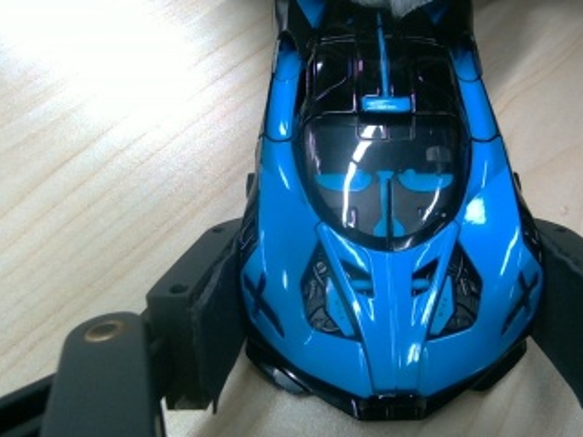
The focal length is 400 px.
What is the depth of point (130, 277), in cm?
10.9
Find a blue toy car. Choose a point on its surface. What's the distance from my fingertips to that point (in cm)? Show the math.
Where the fingertips would meet: at (380, 245), depth ≈ 11.4 cm
Blue toy car: at (390, 254), depth ≈ 7.7 cm
Ahead = object depth - fingertip depth = 7.7 - 11.4 = -3.7 cm
Right of the fingertips ≈ -0.1 cm
Down from the fingertips ≈ -0.1 cm
Distance = √(ahead² + right² + down²) = √((-3.7)² + (-0.1)² + (-0.1)²) = 3.7 cm
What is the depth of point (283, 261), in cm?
7.7
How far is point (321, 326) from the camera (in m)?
0.073
